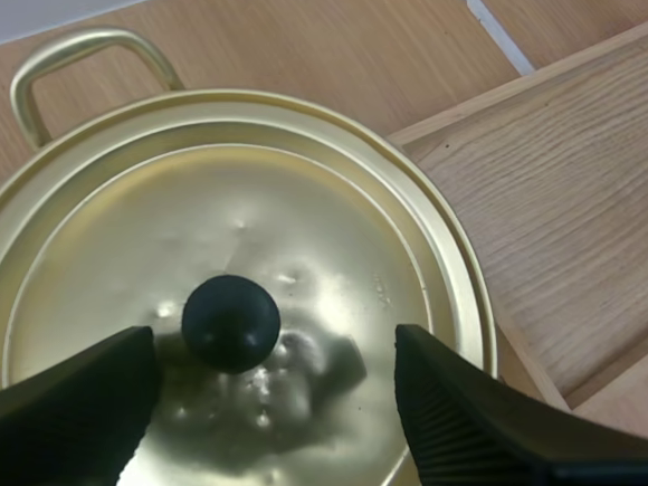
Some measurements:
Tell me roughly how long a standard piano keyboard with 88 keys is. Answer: A standard 88-key piano keyboard is about 1.2 metres long.
which is nearer, the spot at <591, 57> or the lid near <324, 247> Answer: the lid near <324, 247>
Checking: how far is the round black knob near <231, 323> from my camera right now? Round it. Answer: 11 cm
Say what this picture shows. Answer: A gold-coloured metal pot with a black-knobbed lid is seen from above on a wooden surface, with dark gripper fingers reaching in from the bottom edge.
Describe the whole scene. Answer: A camera looks down on a round, gold-coloured pot with its lid on, a black knob in the middle and a loop handle at the upper left. Two dark gripper fingers come in from the bottom of the view, on either side of the knob. Around the pot is a light brown wood-grain surface, with a wooden tray-like object on the right.
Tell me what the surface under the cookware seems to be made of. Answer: It seems to be made of wood, or something with a wood-grain finish.
